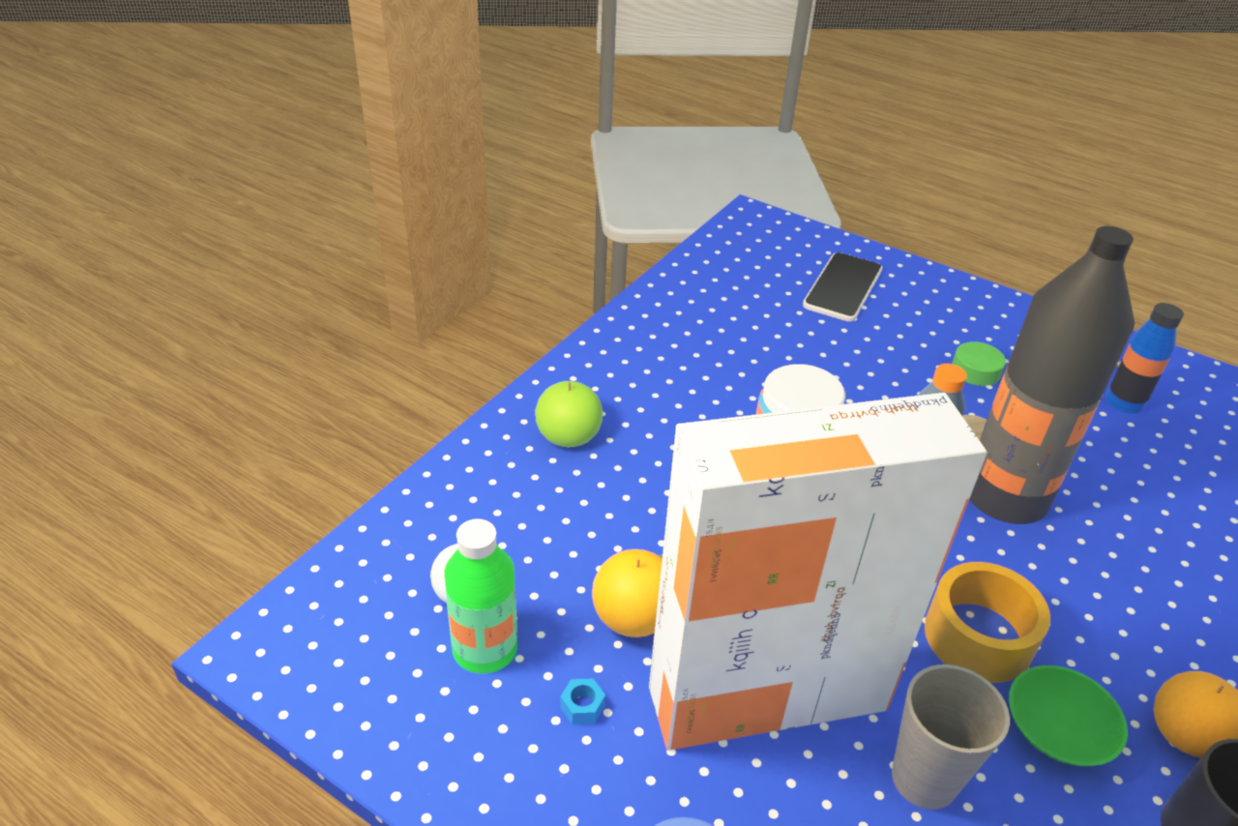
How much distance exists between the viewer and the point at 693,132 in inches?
83.15

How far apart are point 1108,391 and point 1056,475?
256 mm

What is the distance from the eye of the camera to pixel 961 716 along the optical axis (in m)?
0.790

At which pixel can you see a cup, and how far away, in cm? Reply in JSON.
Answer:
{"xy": [953, 721], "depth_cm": 79.7}

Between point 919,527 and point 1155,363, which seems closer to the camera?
point 919,527

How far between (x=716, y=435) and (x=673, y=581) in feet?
0.423

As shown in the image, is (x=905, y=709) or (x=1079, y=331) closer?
(x=905, y=709)

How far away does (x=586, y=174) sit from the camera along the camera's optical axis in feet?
9.541

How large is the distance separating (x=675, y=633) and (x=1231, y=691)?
1.509ft

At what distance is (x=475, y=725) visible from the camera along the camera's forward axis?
0.831 meters

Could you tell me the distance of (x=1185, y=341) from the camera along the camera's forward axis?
2410 millimetres

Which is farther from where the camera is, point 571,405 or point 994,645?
point 571,405

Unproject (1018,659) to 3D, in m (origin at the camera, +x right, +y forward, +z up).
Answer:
(0.340, 0.863, -0.209)

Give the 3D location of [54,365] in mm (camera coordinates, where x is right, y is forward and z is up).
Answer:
(-1209, 2174, 103)

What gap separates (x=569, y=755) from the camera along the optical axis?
814 mm

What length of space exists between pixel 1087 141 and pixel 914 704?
9.623ft

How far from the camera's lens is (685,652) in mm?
734

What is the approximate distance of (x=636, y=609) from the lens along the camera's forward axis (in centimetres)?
85.9
